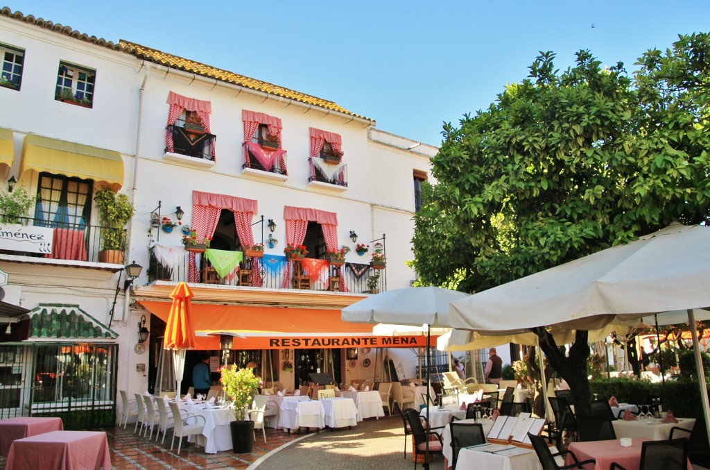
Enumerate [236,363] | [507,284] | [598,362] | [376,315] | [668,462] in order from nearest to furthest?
[668,462] < [507,284] < [376,315] < [236,363] < [598,362]

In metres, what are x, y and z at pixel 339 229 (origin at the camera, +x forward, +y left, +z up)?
(18.67, 0.53, 0.19)

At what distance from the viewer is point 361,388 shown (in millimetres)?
15109

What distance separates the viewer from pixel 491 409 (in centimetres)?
886

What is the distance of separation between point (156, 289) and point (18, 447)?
314 inches

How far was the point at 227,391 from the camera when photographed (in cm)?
965

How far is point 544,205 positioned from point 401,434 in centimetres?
656

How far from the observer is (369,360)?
18359mm

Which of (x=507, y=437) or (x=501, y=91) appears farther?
(x=501, y=91)

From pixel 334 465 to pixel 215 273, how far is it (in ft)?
26.1

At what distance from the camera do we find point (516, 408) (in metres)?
8.26

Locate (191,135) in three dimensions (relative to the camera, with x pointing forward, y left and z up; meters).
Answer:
(15.94, 4.76, 2.91)

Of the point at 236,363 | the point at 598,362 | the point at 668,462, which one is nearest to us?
the point at 668,462

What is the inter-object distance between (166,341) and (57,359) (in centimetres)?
336

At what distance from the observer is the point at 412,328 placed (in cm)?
1023

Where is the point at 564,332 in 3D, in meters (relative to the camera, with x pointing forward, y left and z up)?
(9.34, -3.58, -1.67)

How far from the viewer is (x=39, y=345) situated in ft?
38.7

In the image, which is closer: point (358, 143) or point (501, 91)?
point (501, 91)

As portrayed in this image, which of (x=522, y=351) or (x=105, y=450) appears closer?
(x=105, y=450)

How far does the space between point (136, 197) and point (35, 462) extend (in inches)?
375

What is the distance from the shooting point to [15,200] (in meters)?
12.8

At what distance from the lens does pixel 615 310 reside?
450cm

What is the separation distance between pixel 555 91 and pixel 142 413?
1019 cm
